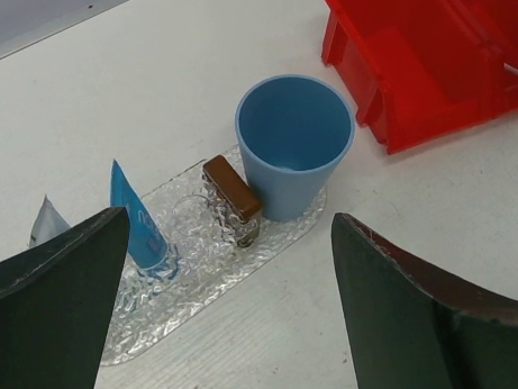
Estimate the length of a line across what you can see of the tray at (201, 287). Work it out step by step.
Real span ≈ 12.1 cm
Edge pixels: (151, 192), (224, 292)
Span in the image = √((224 − 151)² + (292 − 192)²) = 124 px
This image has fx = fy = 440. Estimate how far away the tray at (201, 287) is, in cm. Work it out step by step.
Depth = focal length × real span / span in the image = 440 × 12.1 / 124 = 42.9 cm
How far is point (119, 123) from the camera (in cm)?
48.0
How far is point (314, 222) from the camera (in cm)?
42.7
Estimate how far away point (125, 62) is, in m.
0.52
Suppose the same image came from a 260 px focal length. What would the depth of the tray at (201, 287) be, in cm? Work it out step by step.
Depth = focal length × real span / span in the image = 260 × 12.1 / 124 = 25.4 cm
